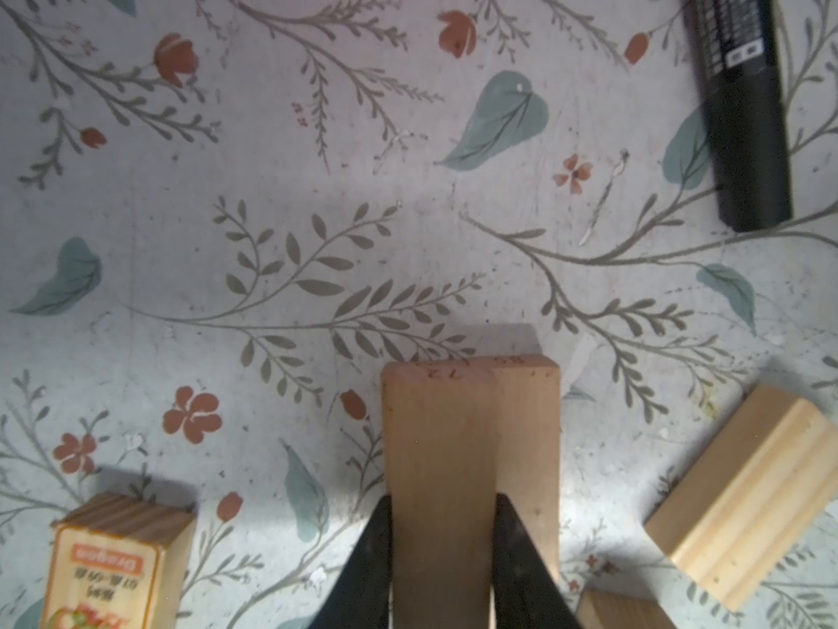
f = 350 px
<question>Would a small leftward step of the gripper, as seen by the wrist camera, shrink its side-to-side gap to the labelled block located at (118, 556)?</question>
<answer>Yes</answer>
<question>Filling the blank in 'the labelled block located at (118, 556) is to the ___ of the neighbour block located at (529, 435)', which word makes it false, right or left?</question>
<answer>Right</answer>
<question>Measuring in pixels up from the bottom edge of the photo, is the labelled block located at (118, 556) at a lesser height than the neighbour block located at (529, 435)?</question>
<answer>Yes</answer>
